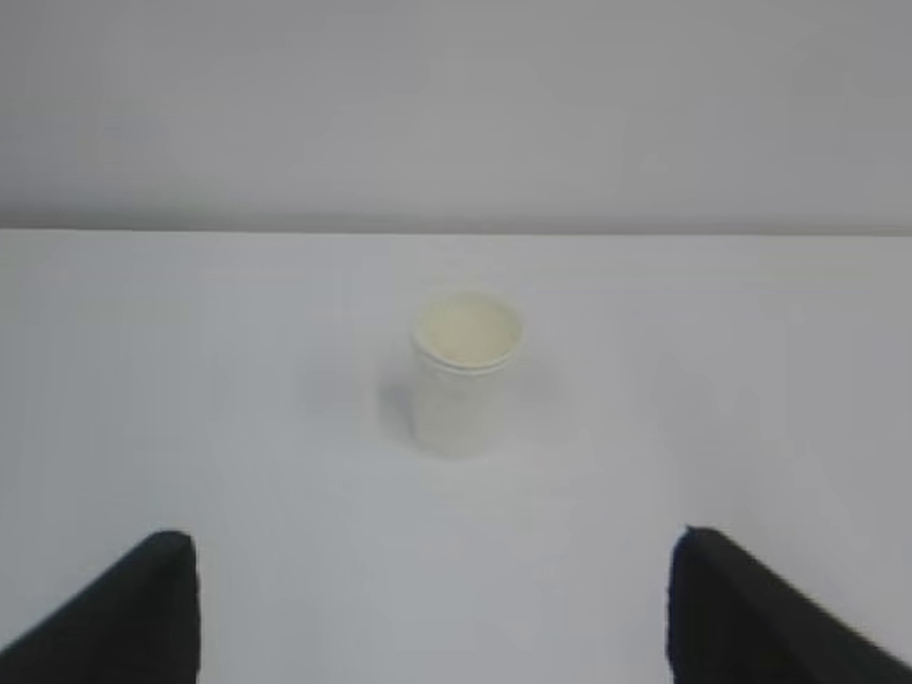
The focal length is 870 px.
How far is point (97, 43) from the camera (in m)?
0.636
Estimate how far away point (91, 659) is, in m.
0.084
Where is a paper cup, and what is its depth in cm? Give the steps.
Position in the image: (467, 335)
Edge pixels: (442, 453), (475, 292)
Apparent size = sqrt((475 - 442)^2 + (453 - 292)^2) = 164 px
Actual size: about 10.3 cm
Distance = focal length * actual size / apparent size = 870 * 10.3 / 164 = 54.6 cm
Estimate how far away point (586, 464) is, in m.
0.561
